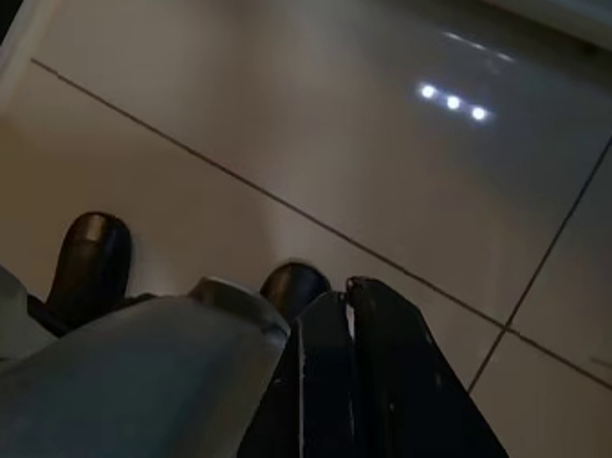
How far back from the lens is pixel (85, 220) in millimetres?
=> 693
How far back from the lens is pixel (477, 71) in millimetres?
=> 664
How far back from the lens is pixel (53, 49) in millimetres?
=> 723
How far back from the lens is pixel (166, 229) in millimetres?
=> 700
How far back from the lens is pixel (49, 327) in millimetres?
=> 495
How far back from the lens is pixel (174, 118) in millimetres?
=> 704
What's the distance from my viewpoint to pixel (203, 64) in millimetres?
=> 702
